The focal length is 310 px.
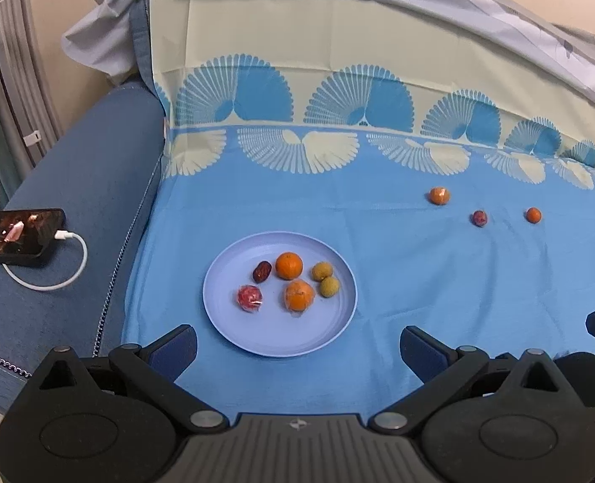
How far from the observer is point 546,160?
751mm

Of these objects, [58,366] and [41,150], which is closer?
[58,366]

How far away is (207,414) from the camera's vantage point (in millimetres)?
61

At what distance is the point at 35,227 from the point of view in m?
0.256

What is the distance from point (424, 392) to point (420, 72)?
2.555 feet

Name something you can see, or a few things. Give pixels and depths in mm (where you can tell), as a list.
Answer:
- thin blue sheet (394,274): 451 mm
- wrinkled dark red date (262,271): 423 mm
- phone (18,237)
- small dark red fruit (480,218): 527 mm
- smaller orange fruit (533,214): 542 mm
- blue fabric armrest (79,207): 326 mm

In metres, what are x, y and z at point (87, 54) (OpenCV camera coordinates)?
(-0.483, -0.437, 0.502)

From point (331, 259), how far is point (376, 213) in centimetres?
15.5

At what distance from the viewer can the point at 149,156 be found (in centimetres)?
53.3

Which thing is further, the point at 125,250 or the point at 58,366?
the point at 125,250

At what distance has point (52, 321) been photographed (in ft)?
0.771

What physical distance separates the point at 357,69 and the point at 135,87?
20.19 inches

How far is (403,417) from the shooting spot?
59 mm

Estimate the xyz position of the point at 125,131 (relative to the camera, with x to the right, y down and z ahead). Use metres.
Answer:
(-0.308, -0.199, 0.476)

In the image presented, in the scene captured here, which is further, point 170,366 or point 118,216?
point 118,216

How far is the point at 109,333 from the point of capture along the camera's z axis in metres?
0.324

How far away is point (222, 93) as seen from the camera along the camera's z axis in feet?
2.039

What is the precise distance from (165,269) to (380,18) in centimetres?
68.2
